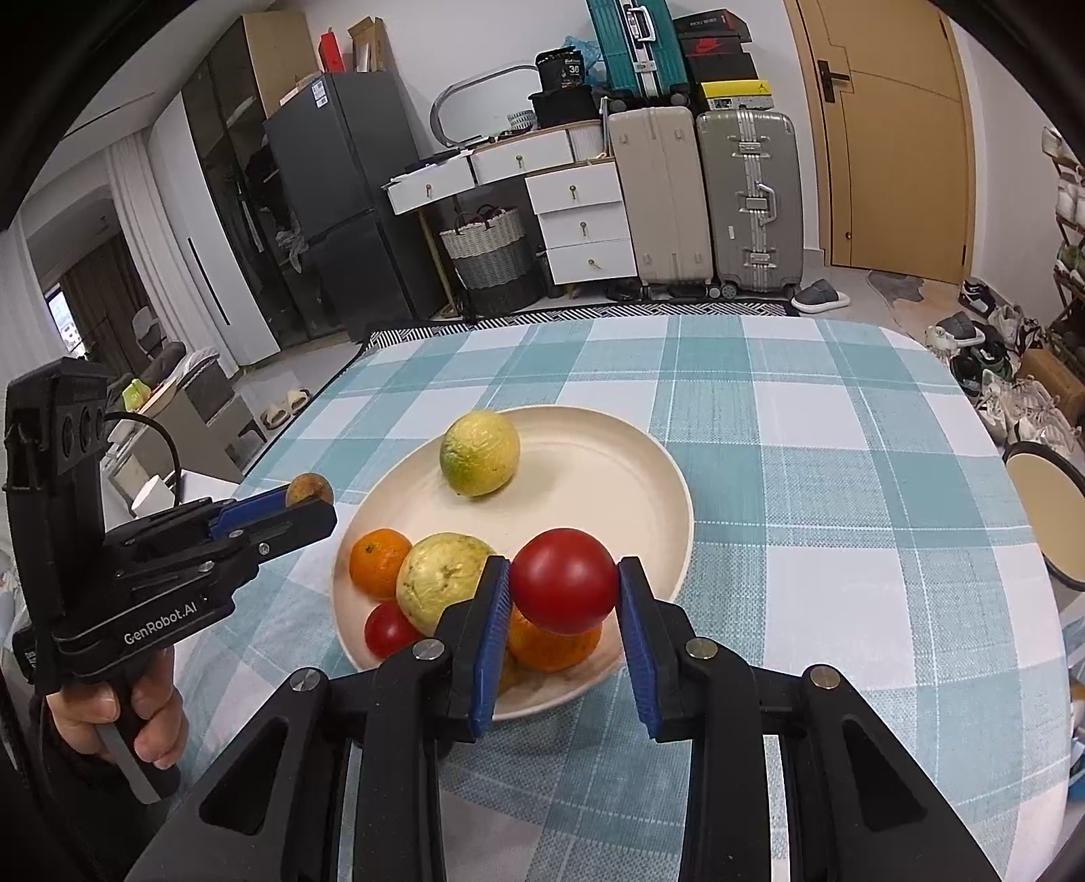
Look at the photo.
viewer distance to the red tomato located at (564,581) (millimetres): 109
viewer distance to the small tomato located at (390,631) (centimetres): 17.5
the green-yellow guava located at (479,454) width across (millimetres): 52
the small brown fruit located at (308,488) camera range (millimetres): 174
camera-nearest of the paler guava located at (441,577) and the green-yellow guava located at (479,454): paler guava
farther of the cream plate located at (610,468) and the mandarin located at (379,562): cream plate
